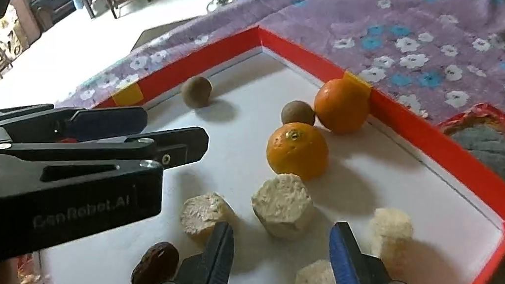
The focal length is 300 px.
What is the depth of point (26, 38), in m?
2.721
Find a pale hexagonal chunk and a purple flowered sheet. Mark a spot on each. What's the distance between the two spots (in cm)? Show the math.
Pale hexagonal chunk: pixel (283, 205), depth ≈ 13.8 cm
Purple flowered sheet: pixel (445, 48), depth ≈ 25.1 cm
Difference in the image plane ≈ 20.5 cm
Depth difference = 25.1 - 13.8 = 11.3 cm
Total distance = √(difference in the image plane² + depth difference²) = √(20.5² + 11.3²) = 23.4 cm
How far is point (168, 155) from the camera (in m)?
0.132
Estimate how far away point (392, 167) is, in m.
0.173
